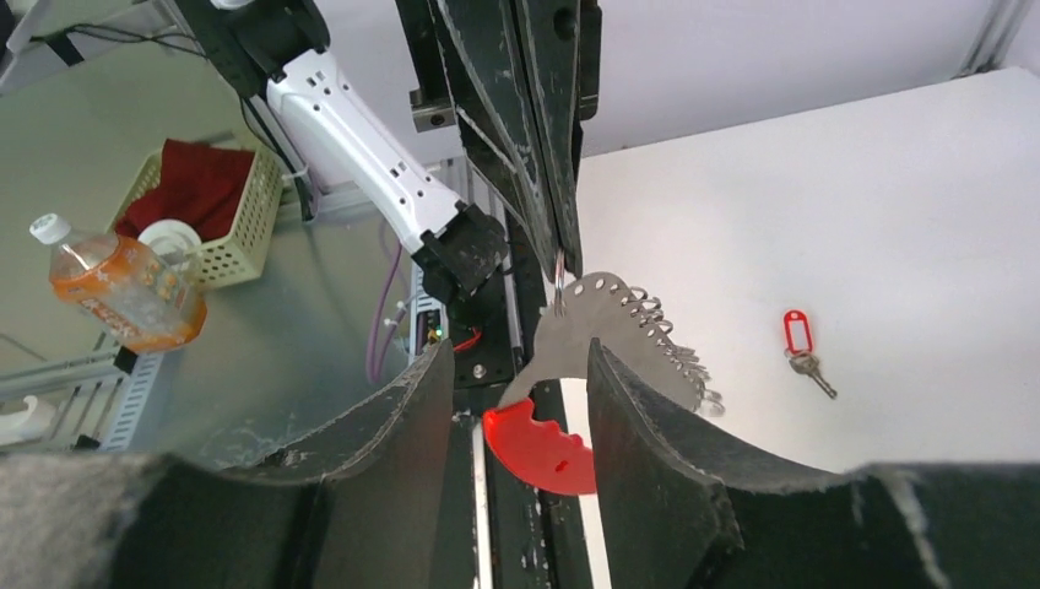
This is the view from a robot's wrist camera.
- Does the bottle measure less than 3 in from side to side?
1: Yes 2: No
- 2: No
- Looking at this photo, what's the depth of the basket?
1: 16.4 in 2: 8.6 in 3: 31.3 in 4: 59.6 in
- 3: 31.3 in
- Find the distance between the red tag and the camera.
1: 20.9 in 2: 13.8 in
- 1: 20.9 in
- What's the z-distance of the bottle from the camera?
1: 10.4 in 2: 22.8 in
- 2: 22.8 in
